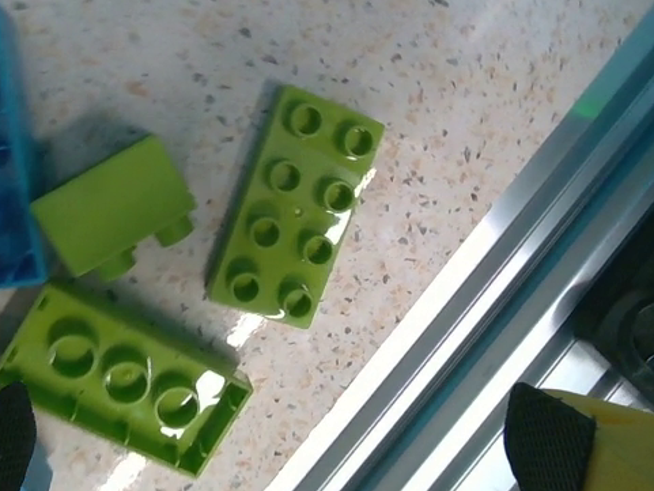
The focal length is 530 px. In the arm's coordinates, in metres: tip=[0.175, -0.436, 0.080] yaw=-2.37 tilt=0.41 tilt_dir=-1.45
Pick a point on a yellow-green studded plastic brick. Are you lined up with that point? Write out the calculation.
Yellow-green studded plastic brick: pixel (297, 206)
Going straight down, the gripper lands at: (217, 310)
Error right in the image ≈ 0.022 m
Error up in the image ≈ 0.030 m
Image right, in the arm's axes = (cos(yaw), sin(yaw)) = (cos(-2.37), sin(-2.37)) = (-0.717, -0.697)
Image up, in the arm's axes = (-sin(yaw), cos(yaw)) = (0.697, -0.717)
Move = error right * image right + error up * image up = 0.022 * (-0.717, -0.697) + 0.030 * (0.697, -0.717) = (0.005, -0.037) m
Target = tip + move = (0.175, -0.436) + (0.005, -0.037) = (0.180, -0.473) m
Distance to move = sqrt(0.005^2 + (-0.037)^2) = 0.037 m
Lined up (within 0.02 m)? 0.037 >= 0.02, so no
